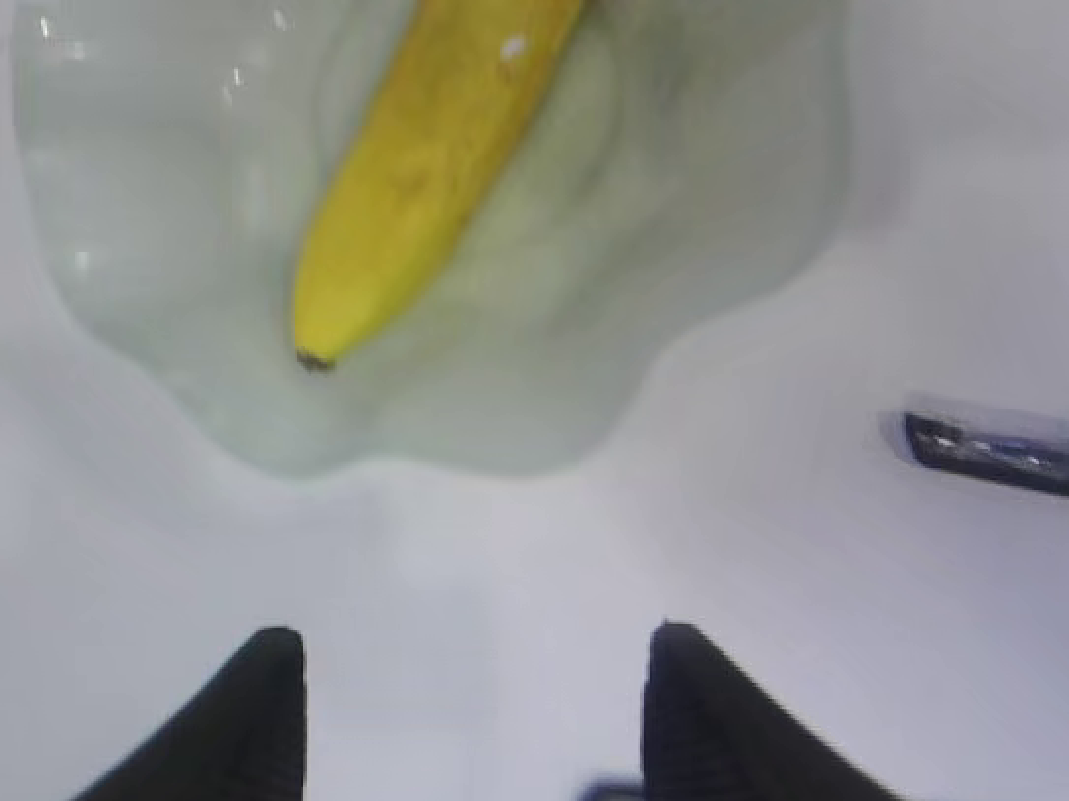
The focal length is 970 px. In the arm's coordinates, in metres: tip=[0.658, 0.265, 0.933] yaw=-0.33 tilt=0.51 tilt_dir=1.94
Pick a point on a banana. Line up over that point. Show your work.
Banana: at (459, 97)
Going straight down, the gripper lands at: (651, 566)
Offset right in the picture ~ -0.041 m
Offset up in the picture ~ 0.117 m
Picture right, in the arm's axes = (cos(yaw), sin(yaw)) = (cos(-0.33), sin(-0.33)) = (0.946, -0.324)
Picture up, in the arm's axes = (-sin(yaw), cos(yaw)) = (0.324, 0.946)
Move = offset right * picture right + offset up * picture up = -0.041 * (0.946, -0.324) + 0.117 * (0.324, 0.946) = (-0.001, 0.124) m
Target = tip + move = (0.658, 0.265) + (-0.001, 0.124) = (0.657, 0.389) m
Length of the move = sqrt((-0.001)**2 + 0.124**2) = 0.124 m
Lined up to begin with (within 0.02 m)? 0.124 >= 0.02, so no
